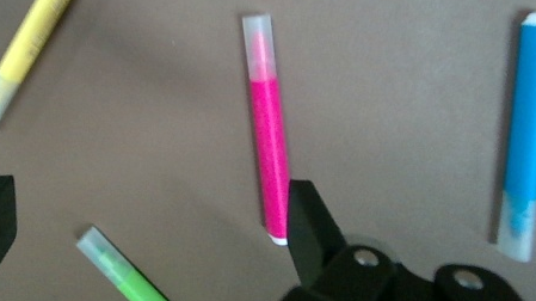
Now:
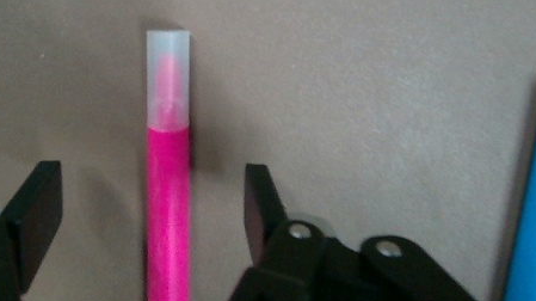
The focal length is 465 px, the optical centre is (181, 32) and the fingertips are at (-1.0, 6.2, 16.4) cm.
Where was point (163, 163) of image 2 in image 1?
[263, 102]
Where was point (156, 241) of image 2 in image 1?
[265, 152]
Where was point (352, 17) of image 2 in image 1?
out of view
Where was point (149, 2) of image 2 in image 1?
out of view
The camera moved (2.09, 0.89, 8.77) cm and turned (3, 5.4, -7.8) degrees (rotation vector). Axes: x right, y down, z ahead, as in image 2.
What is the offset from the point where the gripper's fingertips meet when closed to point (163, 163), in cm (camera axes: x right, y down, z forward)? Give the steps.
Same point in image 1: (263, 102)
Lens distortion: small
Corrected for the turn = (263, 102) rotated by (-3, -5.4, 7.8) degrees = (207, 134)
Disparity in x = 207 − 163 = 44 px
Pixels from centre = 207 − 181 = 26 px
Depth = (focal length × move right − pixels from centre × move ahead) / disparity = (465 × 2.09 − 26 × 8.77) / 44 = (971.85 − 228.02) / 44 = 743.83 / 44 = 16.9 cm
Right of the camera = (x − centre x) × depth / focal length = (163 − 181) × 16.9 / 465 = -0.7 cm
Down from the camera = (y − centre y) × depth / focal length = (163 − 32) × 16.9 / 465 = 4.8 cm
Offset = (right, down, depth) − fingertips = (-0.7, 4.8, 16.9) − (-1.0, 6.2, 16.4) = (0.3, -1.4, 0.5) cm
Between the fingers? maybe
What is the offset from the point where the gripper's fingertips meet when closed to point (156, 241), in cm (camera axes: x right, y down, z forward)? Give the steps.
Same point in image 1: (265, 152)
Lens distortion: small
Corrected for the turn = (265, 152) rotated by (-3, -5.4, 7.8) degrees = (203, 184)
Disparity in y = 184 − 241 = -57 px
Pixels from centre = 184 − 32 = 152 px
Depth = (focal length × move down − pixels from centre × move ahead) / disparity = (465 × 0.89 − 152 × 8.77) / (-57) = (413.85 − 1333.04) / (-57) = -919.19 / (-57) = 16.1 cm
Right of the camera = (x − centre x) × depth / focal length = (156 − 181) × 16.1 / 465 = -0.9 cm
Down from the camera = (y − centre y) × depth / focal length = (241 − 32) × 16.1 / 465 = 7.2 cm
Offset = (right, down, depth) − fingertips = (-0.9, 7.2, 16.1) − (-1.0, 6.2, 16.4) = (0.1, 1.0, -0.3) cm
Between the fingers? maybe
